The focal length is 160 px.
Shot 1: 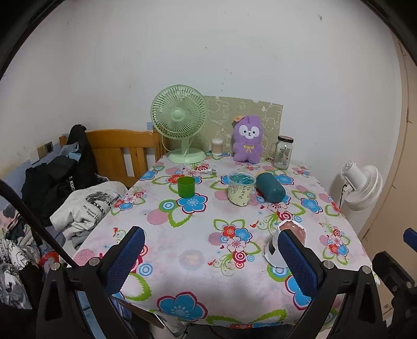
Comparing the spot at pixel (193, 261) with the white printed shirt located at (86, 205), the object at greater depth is the white printed shirt located at (86, 205).
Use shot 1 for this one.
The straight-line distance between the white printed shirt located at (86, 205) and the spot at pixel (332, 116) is 123.5 cm.
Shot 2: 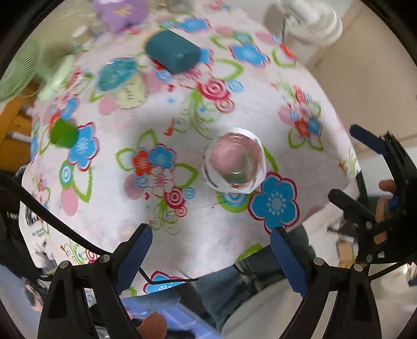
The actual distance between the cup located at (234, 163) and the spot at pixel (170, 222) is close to 12.8 cm.
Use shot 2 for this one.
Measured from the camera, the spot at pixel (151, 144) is 22.8 cm away.
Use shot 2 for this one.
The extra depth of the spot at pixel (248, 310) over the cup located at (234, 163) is 11.8 cm.
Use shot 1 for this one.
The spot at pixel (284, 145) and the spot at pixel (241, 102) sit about 28.9 cm from each other.
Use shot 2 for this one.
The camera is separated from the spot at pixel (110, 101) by 23.0 cm.
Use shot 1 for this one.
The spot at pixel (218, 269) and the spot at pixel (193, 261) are 5.1 cm apart.
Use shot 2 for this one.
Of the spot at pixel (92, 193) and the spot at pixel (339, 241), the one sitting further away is the spot at pixel (339, 241).
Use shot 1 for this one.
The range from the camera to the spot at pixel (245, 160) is 72.2 cm.
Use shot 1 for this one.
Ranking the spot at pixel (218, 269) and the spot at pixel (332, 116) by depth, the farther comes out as the spot at pixel (332, 116).
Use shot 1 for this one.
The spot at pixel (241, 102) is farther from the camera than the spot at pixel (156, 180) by 15.0 cm.
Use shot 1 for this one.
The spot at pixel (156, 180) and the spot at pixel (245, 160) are 40.5 cm apart.
